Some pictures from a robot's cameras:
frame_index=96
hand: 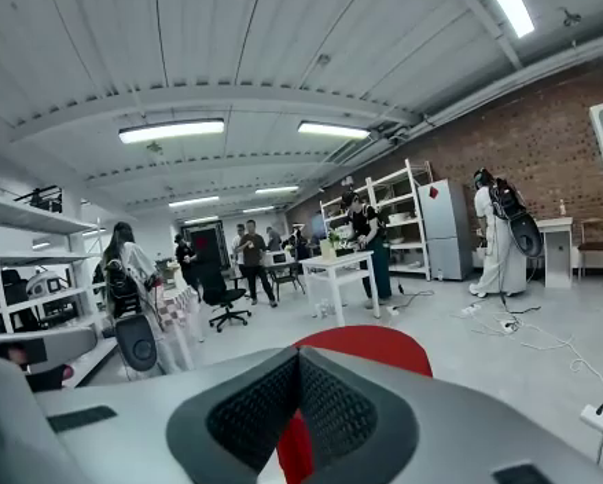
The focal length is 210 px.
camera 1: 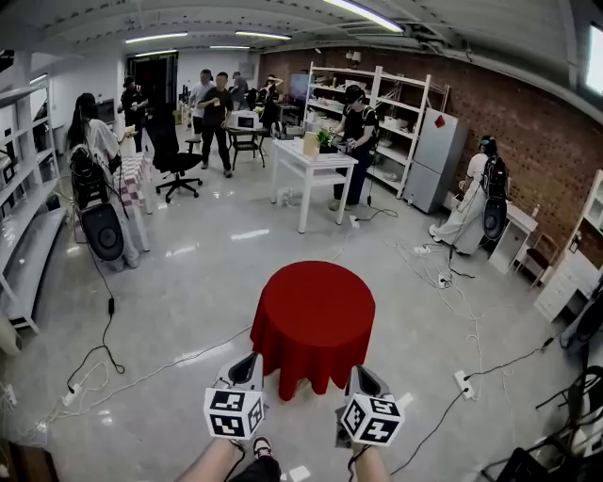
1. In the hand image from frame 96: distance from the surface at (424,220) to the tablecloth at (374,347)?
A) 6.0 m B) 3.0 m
B)
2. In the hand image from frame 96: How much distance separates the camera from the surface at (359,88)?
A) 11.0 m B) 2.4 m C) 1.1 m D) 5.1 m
B)
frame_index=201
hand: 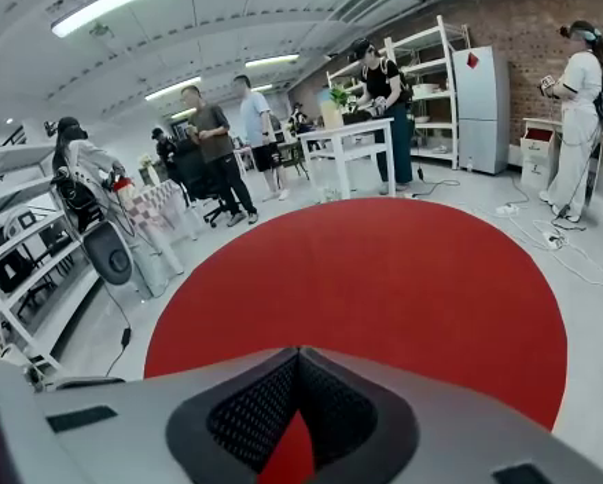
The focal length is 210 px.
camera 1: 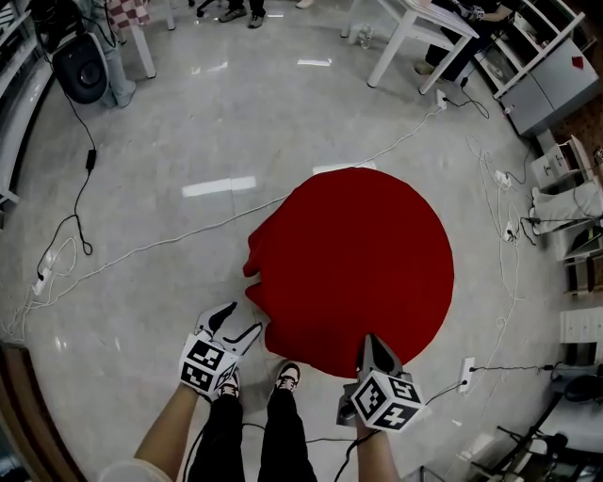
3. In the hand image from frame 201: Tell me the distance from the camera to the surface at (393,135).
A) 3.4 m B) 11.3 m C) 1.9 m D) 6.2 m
C)
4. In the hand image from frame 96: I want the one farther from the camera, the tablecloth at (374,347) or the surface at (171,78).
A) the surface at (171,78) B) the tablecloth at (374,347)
A)
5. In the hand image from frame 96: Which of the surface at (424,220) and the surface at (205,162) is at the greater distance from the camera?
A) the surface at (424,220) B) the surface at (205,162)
B)
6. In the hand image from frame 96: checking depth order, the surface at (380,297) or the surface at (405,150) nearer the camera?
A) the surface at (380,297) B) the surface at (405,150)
A)
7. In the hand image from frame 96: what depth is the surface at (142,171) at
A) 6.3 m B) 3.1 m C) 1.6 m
B)
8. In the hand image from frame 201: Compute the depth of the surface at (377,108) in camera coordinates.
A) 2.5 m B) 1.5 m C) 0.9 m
B)
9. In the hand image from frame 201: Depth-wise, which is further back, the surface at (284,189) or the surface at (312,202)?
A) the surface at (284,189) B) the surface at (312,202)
A)
